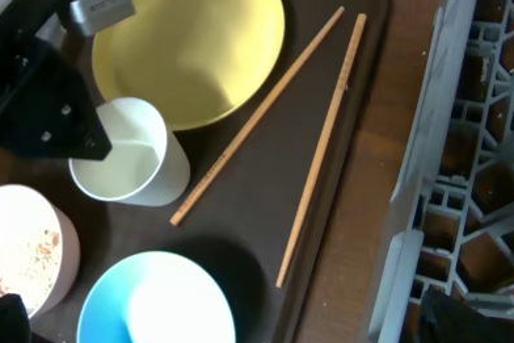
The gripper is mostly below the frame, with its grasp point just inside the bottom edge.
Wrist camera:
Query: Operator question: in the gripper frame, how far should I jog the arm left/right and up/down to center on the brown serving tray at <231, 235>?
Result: Aligning the claw with the brown serving tray at <231, 235> in the gripper's frame takes 1.3 centimeters to the right and 11.8 centimeters down.
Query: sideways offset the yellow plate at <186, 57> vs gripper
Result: From here, 2.8 centimeters to the left.
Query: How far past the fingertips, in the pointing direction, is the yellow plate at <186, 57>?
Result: Something like 33.7 centimeters.
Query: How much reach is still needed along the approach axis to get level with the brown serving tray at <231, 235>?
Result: Approximately 22.3 centimeters.
